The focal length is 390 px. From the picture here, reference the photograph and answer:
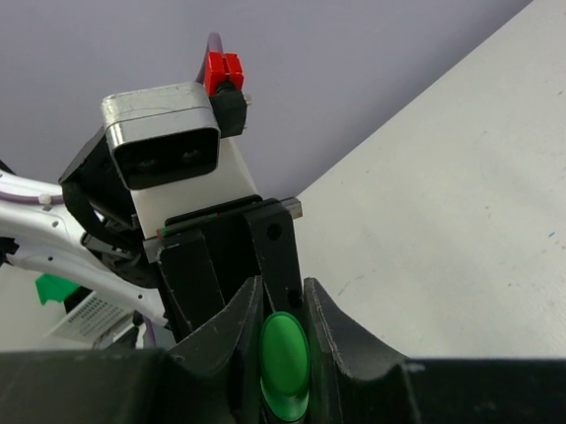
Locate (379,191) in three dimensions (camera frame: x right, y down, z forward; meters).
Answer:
(0.146, -0.031, 0.588)

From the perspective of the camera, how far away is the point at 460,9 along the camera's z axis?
62.6 cm

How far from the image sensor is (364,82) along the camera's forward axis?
67.3 centimetres

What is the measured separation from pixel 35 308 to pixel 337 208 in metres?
0.880

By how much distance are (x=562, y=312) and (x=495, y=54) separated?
0.418 metres

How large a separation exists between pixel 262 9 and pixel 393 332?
0.493 m

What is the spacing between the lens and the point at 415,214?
0.511 meters

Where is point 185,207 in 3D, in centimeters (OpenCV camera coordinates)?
(-4.7, -0.2, 18.9)

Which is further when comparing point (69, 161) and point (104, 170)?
point (69, 161)

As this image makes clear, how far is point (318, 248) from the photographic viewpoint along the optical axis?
0.608m

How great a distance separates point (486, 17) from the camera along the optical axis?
63.7cm

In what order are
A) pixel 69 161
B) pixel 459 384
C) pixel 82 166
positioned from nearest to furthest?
pixel 459 384 → pixel 82 166 → pixel 69 161

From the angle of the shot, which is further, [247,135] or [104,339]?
[104,339]

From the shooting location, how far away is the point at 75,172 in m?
0.218

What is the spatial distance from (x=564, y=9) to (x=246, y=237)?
0.615m

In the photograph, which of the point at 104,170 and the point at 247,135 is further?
the point at 247,135

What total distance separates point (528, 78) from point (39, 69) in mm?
700

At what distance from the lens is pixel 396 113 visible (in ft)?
2.209

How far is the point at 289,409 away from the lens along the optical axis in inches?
4.38

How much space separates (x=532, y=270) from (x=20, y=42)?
0.719 metres

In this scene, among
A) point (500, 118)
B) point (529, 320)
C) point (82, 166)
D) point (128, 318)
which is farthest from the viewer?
point (128, 318)

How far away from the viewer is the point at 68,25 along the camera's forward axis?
0.560 meters

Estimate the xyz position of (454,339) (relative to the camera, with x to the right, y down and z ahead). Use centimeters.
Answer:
(17.1, 12.8, 38.1)
